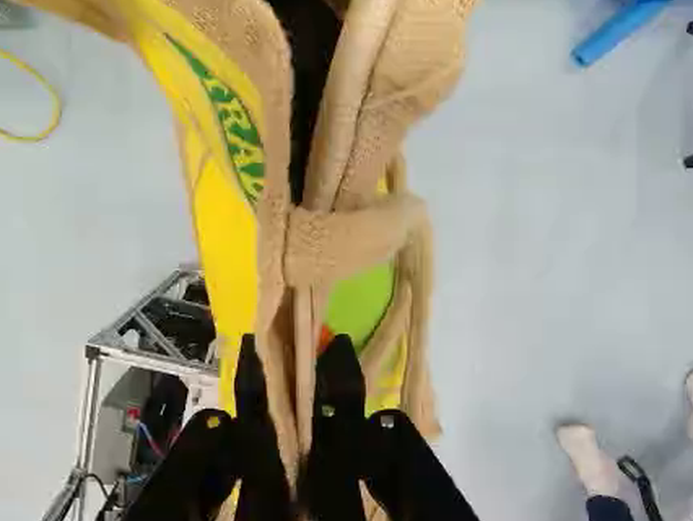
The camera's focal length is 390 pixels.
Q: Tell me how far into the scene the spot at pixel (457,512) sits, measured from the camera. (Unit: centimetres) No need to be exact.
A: 10 centimetres from the camera.
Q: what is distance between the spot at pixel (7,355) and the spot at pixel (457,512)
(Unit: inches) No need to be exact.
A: 61 inches
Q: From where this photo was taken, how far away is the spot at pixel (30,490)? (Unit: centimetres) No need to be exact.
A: It's about 125 centimetres away.
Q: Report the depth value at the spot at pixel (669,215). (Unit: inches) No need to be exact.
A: That's 49 inches.
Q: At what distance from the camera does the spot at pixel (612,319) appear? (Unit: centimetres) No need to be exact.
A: Depth: 130 centimetres.
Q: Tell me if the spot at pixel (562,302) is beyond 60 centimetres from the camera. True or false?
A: True
